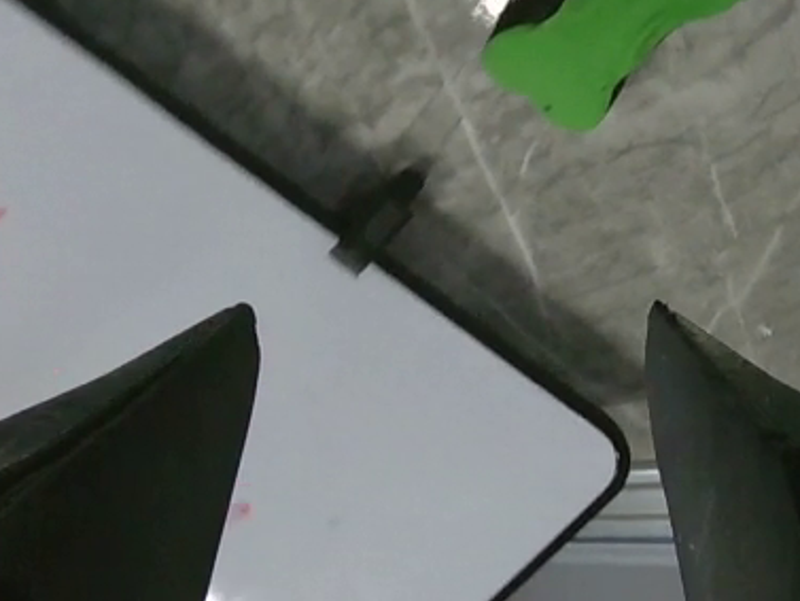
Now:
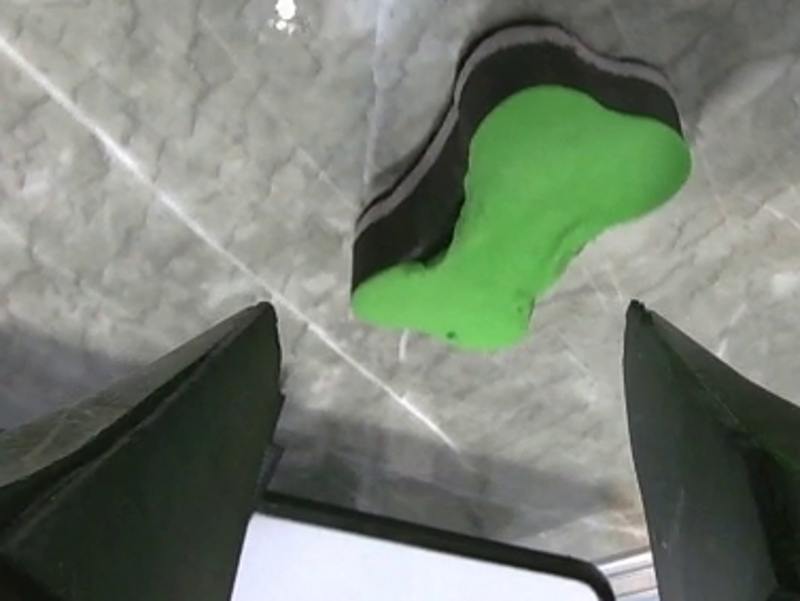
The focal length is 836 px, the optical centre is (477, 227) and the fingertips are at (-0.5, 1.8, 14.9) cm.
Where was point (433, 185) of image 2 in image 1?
out of view
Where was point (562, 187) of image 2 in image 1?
out of view
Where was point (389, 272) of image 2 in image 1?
[513, 29]
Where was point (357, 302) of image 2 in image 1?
[485, 59]
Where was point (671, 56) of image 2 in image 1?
out of view
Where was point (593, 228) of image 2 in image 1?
[672, 20]
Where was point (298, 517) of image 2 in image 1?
[399, 280]
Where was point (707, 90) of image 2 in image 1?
out of view
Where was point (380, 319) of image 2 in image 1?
[498, 79]
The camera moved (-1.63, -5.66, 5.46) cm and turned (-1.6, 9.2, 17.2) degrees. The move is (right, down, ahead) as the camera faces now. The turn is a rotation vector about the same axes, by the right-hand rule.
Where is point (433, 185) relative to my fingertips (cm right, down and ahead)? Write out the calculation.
In image 1: out of view, so can't triangulate
Depth by eye ≈ 15.1 cm
Right of the camera = (x - centre x) * depth / focal length = (433 - 477) * 15.1 / 836 = -0.8 cm
Down from the camera = (y - centre y) * depth / focal length = (185 - 227) * 15.1 / 836 = -0.8 cm
Offset = (right, down, depth) - fingertips = (-0.8, -0.8, 15.1) - (-0.5, 1.8, 14.9) = (-0.3, -2.6, 0.2) cm
Between the fingers? no
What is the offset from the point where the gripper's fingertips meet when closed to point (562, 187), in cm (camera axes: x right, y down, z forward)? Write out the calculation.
In image 1: out of view, so can't triangulate
Depth by eye ≈ 13.4 cm
Right of the camera = (x - centre x) * depth / focal length = (562 - 477) * 13.4 / 836 = 1.4 cm
Down from the camera = (y - centre y) * depth / focal length = (187 - 227) * 13.4 / 836 = -0.6 cm
Offset = (right, down, depth) - fingertips = (1.4, -0.6, 13.4) - (-0.5, 1.8, 14.9) = (1.9, -2.4, -1.5) cm
Between the fingers? no
